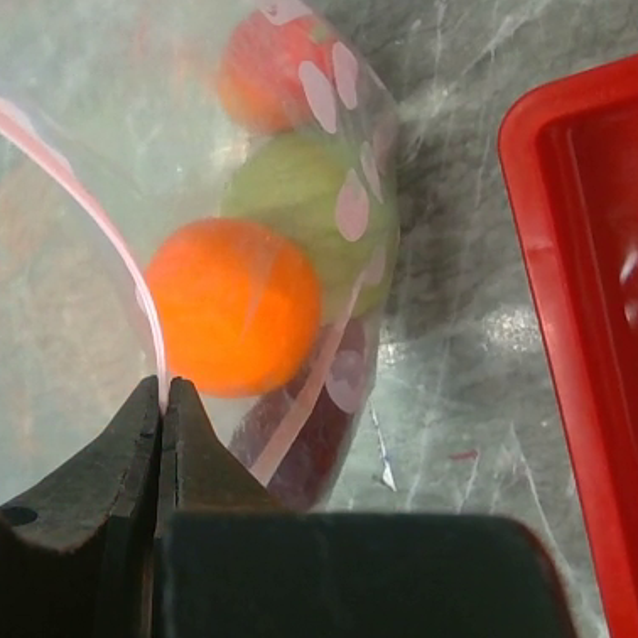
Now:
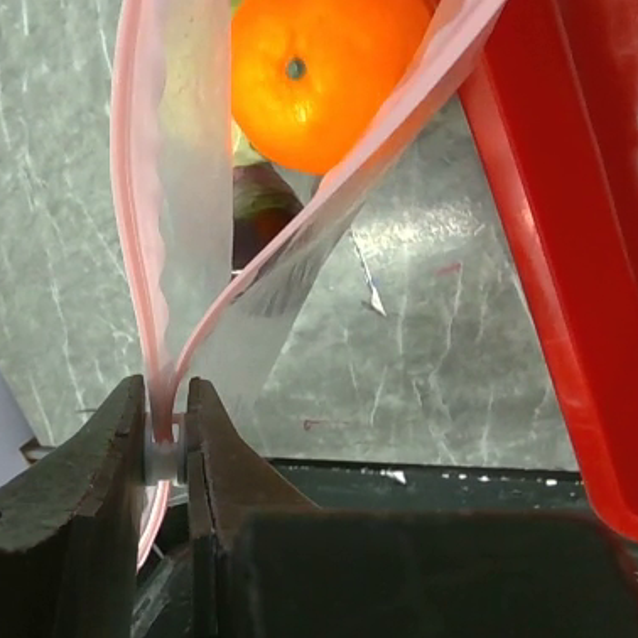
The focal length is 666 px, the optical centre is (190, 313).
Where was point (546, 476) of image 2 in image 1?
out of view
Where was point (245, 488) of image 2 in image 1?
on the gripper
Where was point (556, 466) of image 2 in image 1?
out of view
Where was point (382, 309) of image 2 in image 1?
[392, 484]
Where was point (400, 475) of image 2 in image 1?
out of view
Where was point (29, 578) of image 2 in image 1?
on the gripper
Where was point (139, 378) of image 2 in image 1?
on the gripper
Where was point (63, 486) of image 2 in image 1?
on the gripper
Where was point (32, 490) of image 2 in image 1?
on the gripper
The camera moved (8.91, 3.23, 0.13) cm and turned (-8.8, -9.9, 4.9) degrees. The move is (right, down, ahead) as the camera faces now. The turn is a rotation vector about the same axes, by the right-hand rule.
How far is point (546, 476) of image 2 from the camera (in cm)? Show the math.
Same point in image 1: out of view, so can't triangulate
Depth by eye: about 37.5 cm
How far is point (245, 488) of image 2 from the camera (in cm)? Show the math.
Same point in image 1: it moves with the camera, so can't triangulate
Depth by eye: about 8.6 cm
